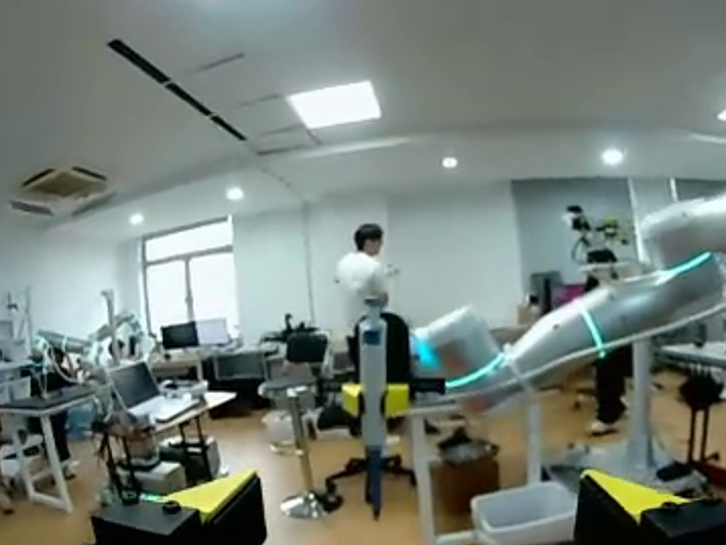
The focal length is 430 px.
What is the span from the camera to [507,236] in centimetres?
518.0

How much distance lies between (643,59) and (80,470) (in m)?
5.479

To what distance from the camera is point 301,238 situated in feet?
17.847

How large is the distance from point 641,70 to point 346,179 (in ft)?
10.661

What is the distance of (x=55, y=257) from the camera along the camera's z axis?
4400 millimetres

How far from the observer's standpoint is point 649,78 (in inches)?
98.54

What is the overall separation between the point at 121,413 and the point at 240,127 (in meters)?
2.367

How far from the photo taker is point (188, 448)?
7.679ft

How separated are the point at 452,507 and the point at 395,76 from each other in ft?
8.870

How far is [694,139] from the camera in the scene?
131.40 inches

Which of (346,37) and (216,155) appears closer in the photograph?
(346,37)

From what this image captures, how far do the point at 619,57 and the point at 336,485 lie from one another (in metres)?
3.492

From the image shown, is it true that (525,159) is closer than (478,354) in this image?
No

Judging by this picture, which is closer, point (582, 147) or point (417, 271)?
point (582, 147)

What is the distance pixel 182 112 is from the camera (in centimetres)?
278.2

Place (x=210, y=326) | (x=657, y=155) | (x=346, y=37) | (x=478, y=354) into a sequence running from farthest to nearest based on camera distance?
(x=210, y=326) → (x=657, y=155) → (x=346, y=37) → (x=478, y=354)

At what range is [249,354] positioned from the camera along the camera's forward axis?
5178mm

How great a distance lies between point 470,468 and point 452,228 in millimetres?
3629

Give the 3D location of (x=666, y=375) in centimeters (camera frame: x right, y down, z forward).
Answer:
(348.8, 112.4, 400.6)

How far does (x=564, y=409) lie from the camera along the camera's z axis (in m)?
3.485

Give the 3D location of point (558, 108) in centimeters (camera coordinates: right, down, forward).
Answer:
(161.1, -145.0, 324.5)

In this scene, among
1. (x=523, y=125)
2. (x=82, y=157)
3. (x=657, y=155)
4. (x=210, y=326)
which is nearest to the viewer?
(x=82, y=157)

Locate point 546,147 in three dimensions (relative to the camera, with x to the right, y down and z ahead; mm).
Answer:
(1813, -1318, 3994)
